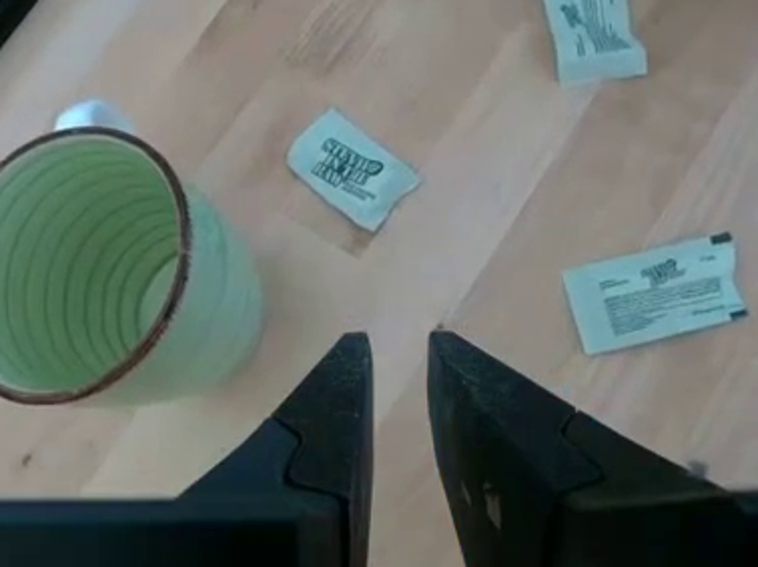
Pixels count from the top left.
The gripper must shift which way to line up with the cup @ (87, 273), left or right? Left!
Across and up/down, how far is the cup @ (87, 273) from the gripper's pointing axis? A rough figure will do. Move the gripper 109 millimeters to the left and 46 millimeters down.
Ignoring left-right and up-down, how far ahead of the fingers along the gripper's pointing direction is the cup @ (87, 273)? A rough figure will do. The cup @ (87, 273): 143 millimeters.
